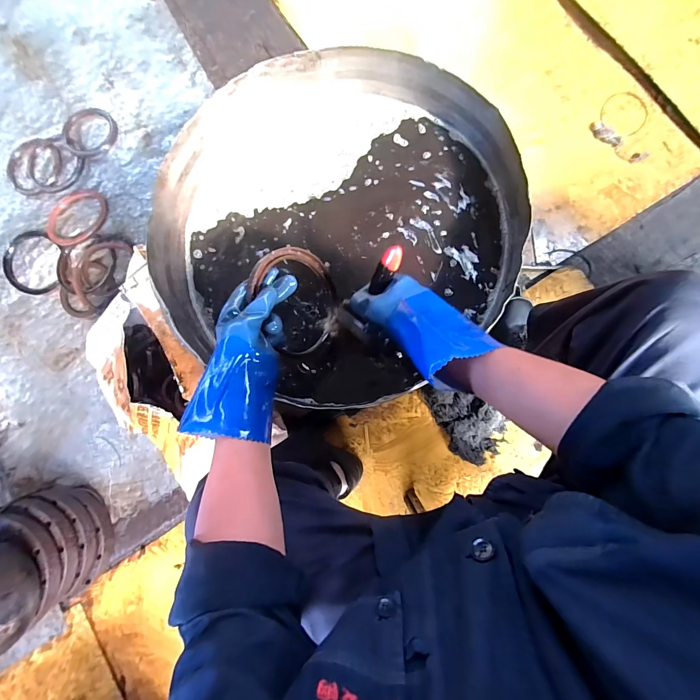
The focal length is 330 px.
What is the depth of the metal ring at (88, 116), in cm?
92.4
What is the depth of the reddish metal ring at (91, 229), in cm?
88.4
